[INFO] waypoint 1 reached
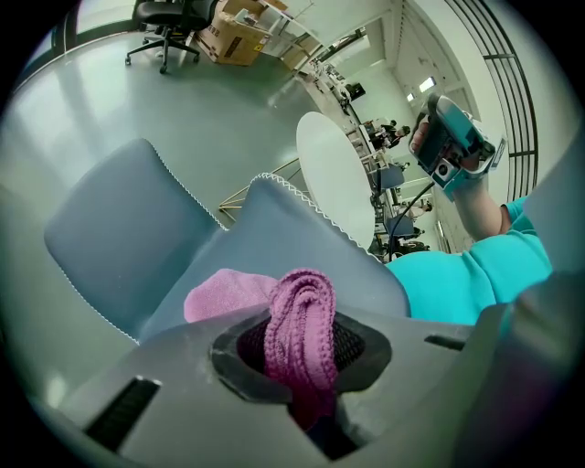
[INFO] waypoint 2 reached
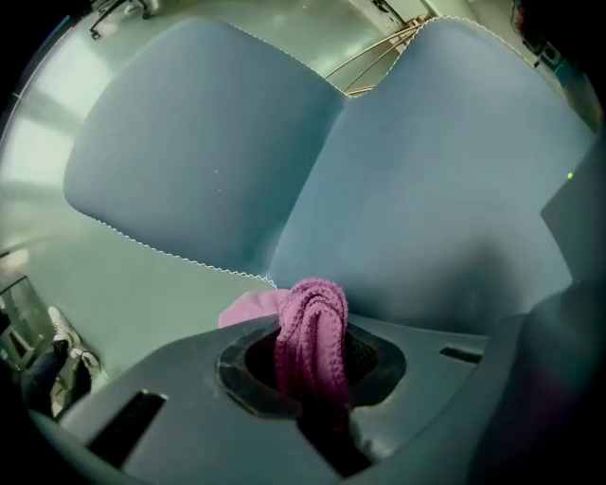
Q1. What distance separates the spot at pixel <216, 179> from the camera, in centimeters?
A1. 15.2 centimeters.

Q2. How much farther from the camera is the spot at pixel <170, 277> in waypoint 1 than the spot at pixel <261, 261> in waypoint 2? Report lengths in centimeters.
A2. 4.0 centimeters.

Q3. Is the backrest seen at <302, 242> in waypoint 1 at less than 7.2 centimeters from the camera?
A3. No.

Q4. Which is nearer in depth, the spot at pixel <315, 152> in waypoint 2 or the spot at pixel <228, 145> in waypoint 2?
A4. The spot at pixel <228, 145> in waypoint 2.

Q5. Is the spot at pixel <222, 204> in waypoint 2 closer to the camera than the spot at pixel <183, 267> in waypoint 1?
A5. Yes.

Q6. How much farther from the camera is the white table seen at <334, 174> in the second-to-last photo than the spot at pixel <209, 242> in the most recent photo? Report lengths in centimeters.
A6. 18.0 centimeters.

